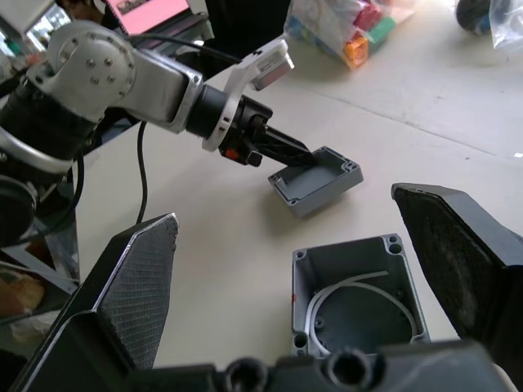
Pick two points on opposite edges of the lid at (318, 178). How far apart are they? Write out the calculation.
Real span ≈ 7.4 cm
Edges: (282, 199), (350, 160)
Span in the image = sqrt((350 - 282)^2 + (199 - 160)^2) = 78 px
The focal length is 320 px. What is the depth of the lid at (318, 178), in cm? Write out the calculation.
Distance = focal length * real span / span in the image = 320 * 7.4 / 78 = 30.4 cm
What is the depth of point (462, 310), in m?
0.071
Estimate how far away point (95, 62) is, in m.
0.229
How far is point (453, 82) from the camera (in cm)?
36.6
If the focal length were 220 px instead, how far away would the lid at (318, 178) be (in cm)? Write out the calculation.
Distance = focal length * real span / span in the image = 220 * 7.4 / 78 = 20.9 cm
